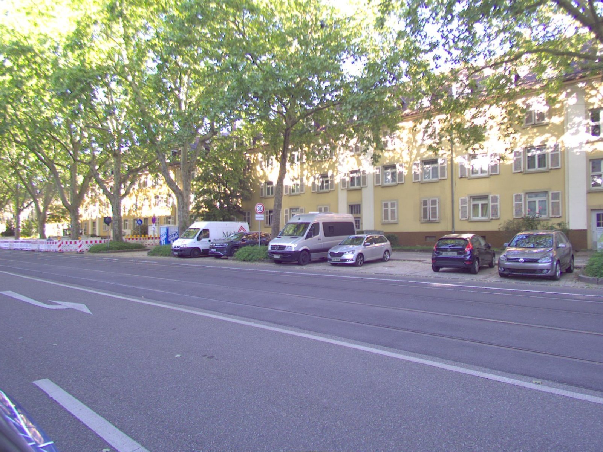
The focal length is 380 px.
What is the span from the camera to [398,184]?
29.5m

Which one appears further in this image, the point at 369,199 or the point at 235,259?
the point at 369,199

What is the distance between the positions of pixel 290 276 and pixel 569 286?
8.38 metres

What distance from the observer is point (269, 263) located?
19781 mm

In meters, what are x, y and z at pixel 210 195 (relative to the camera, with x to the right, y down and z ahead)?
(-9.04, -3.00, 38.00)

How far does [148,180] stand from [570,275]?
5194 centimetres

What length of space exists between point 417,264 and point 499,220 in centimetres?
1032

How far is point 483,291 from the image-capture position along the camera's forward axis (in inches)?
353

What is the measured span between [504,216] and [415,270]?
12487 millimetres

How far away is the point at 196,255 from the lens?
80.8 feet

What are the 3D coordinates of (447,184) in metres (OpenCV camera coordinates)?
(10.66, -2.90, 26.96)

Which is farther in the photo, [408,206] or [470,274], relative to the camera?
[408,206]

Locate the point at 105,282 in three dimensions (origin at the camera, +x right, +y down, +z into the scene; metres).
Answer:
(-6.15, 1.72, 12.01)

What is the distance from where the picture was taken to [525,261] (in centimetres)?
1170

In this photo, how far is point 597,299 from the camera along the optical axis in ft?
25.0

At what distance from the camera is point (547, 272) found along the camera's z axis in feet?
37.6

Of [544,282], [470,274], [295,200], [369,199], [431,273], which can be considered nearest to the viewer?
[544,282]

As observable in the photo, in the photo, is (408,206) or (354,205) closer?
(408,206)

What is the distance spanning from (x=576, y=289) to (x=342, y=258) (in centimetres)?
926

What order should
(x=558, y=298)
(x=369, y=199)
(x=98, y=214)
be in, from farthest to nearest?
(x=98, y=214) → (x=369, y=199) → (x=558, y=298)

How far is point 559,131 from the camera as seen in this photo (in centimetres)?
2255

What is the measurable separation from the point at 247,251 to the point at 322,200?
14410mm

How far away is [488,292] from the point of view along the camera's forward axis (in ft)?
29.0
